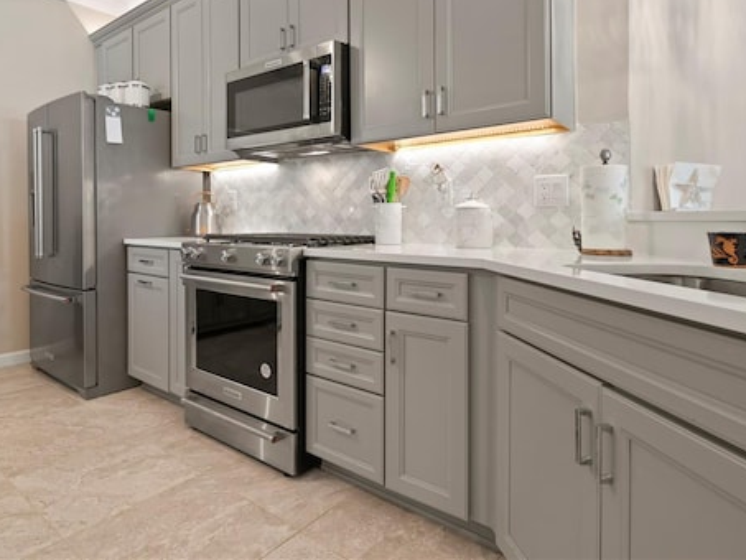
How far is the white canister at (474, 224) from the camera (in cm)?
203.5
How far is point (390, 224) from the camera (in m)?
2.33
